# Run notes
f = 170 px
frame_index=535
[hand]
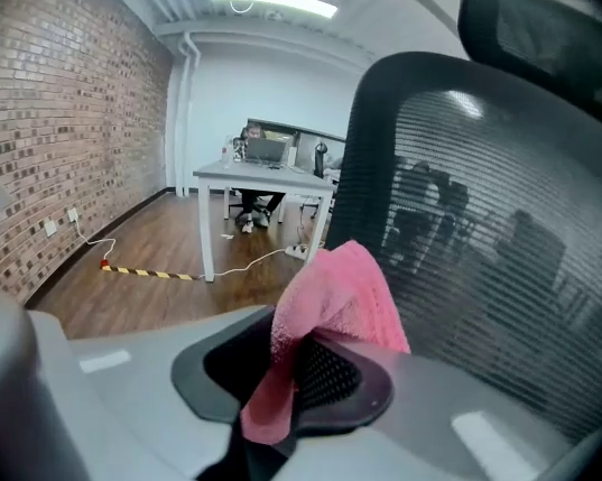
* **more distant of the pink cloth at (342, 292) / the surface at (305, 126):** the surface at (305, 126)
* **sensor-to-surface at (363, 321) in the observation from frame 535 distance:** 0.3 feet
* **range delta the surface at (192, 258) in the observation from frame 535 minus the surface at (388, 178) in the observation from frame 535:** 3.6 feet
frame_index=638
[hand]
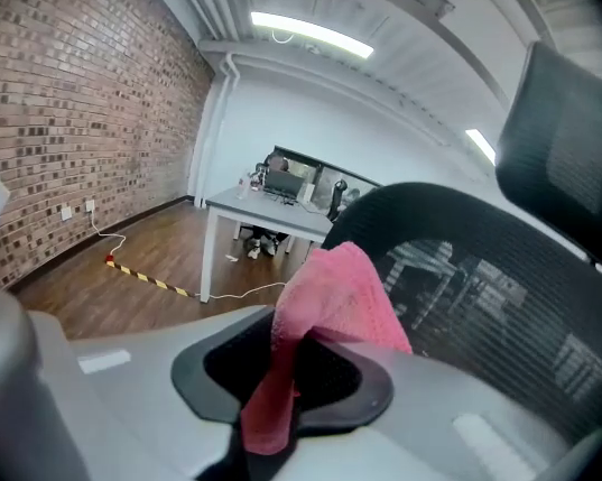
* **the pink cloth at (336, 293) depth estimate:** 0.3 feet
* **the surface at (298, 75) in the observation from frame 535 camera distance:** 6.2 feet
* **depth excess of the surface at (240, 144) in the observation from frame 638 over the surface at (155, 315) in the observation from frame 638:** 4.8 feet
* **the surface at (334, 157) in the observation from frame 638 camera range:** 8.4 feet
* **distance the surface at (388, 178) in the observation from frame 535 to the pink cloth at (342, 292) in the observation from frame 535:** 0.3 feet
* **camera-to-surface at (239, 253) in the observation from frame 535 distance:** 4.6 feet
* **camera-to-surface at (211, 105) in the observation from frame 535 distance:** 5.9 feet
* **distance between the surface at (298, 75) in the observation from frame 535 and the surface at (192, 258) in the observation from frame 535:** 9.3 feet
